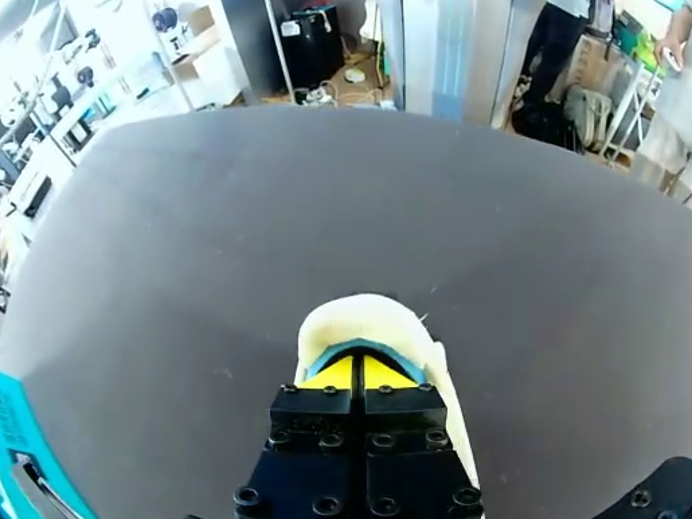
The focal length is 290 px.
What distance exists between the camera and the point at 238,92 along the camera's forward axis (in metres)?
1.641

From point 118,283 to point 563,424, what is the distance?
0.474 m

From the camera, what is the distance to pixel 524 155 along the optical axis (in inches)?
10.66

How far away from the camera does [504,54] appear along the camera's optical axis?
42.9 centimetres

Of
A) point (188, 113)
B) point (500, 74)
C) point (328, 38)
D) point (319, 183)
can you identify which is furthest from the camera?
point (328, 38)

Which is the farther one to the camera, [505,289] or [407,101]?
[407,101]

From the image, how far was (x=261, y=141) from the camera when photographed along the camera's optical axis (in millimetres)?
340

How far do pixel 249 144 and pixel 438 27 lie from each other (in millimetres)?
429

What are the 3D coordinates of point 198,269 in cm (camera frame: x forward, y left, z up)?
(25.8, 14.8, -1.1)

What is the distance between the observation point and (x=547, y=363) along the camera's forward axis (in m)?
0.170

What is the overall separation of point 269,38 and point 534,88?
1747mm

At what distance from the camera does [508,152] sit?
0.905ft

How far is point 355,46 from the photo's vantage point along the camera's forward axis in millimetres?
1929

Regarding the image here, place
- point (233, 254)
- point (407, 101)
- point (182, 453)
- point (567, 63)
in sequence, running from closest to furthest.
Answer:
point (182, 453), point (233, 254), point (407, 101), point (567, 63)

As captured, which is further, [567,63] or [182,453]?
[567,63]

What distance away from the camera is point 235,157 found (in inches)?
13.08

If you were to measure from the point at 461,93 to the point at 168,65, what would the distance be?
1304 mm

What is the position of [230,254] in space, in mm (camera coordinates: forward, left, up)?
(260, 112, 4)

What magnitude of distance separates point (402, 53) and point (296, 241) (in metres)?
0.575

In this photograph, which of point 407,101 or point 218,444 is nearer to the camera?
point 218,444

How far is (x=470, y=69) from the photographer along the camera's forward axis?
1.482 feet

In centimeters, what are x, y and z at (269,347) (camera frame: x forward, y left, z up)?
(21.2, 6.1, -7.0)

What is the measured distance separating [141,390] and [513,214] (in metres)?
0.401
